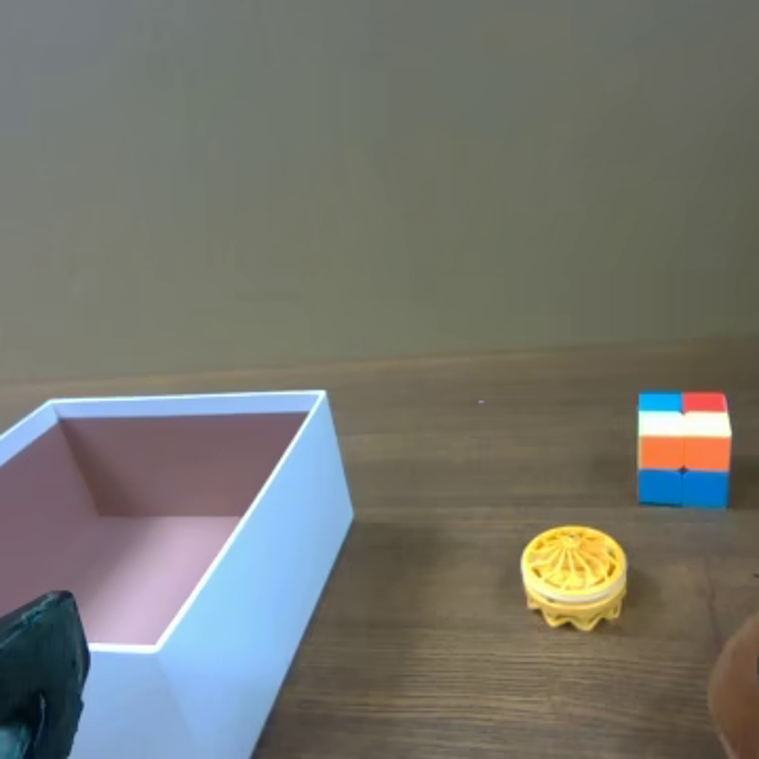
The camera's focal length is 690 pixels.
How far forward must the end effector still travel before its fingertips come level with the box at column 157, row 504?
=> The fingertips would come level with the box after a forward move of 30.6 cm.
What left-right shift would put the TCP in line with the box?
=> The horizontal offset in the image from the tool tip to the box is 18.4 cm left.
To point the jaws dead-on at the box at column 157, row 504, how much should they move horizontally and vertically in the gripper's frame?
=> In the gripper's frame, pointing the fingers straight at the box at column 157, row 504 calls for a shift of 18.4 cm left and 19.6 cm down.
